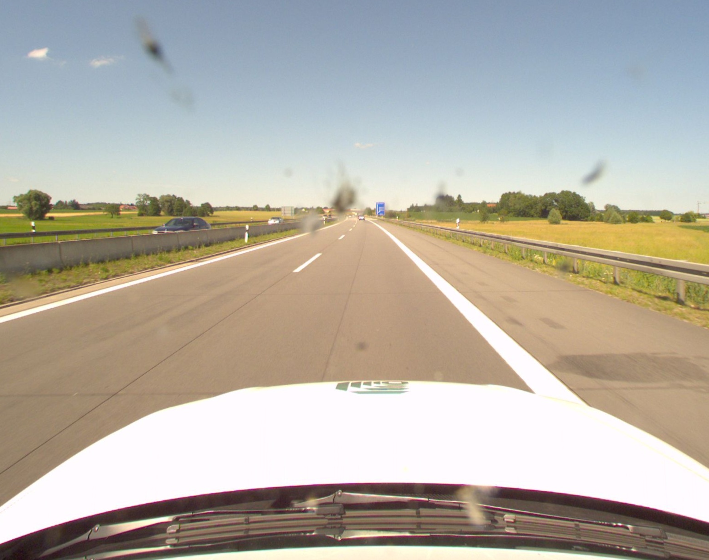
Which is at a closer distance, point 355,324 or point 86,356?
point 86,356

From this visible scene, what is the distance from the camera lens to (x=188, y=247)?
1920 cm

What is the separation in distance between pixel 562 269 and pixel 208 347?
10079 millimetres

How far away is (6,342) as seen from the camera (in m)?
5.91

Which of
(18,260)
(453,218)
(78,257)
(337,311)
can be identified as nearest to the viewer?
(337,311)

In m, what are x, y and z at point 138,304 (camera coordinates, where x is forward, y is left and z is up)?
(8.29, 3.88, -0.41)

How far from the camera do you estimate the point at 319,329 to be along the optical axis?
6172 millimetres

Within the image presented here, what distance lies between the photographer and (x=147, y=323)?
6.80m

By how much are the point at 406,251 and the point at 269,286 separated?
10.1m

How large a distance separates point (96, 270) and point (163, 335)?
7554 millimetres

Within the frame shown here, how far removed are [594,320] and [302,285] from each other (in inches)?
233

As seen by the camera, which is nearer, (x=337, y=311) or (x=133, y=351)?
(x=133, y=351)

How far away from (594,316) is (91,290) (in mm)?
9977

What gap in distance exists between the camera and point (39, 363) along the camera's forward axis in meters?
5.03

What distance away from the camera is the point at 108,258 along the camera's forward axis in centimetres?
1377

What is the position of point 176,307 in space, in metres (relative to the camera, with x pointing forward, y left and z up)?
(7.79, 3.01, -0.42)

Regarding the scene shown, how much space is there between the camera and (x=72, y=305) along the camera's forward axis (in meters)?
8.20

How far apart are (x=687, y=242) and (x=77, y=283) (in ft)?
225

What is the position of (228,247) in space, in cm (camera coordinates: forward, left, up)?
(2165, 607, 158)

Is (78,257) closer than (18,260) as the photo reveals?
No

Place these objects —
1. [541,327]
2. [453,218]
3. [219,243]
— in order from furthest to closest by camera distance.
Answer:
[453,218]
[219,243]
[541,327]

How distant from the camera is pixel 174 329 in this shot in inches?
253

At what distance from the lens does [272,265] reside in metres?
14.2
